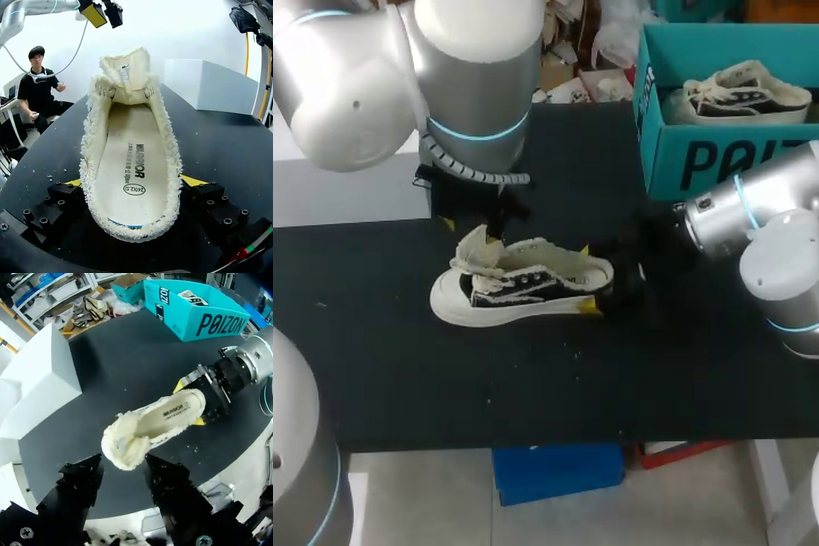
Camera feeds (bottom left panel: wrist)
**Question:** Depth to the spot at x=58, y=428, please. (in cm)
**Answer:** 31.4 cm.

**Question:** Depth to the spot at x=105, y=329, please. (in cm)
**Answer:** 39.3 cm.

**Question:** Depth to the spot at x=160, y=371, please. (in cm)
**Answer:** 32.5 cm.

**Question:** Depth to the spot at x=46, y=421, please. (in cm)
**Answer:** 32.3 cm.

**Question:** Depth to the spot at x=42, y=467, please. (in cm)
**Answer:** 28.7 cm.

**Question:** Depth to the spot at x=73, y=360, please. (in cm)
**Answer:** 36.9 cm.

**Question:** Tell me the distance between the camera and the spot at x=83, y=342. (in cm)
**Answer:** 38.9 cm.

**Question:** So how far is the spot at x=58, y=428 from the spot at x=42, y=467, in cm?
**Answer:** 16.6 cm.

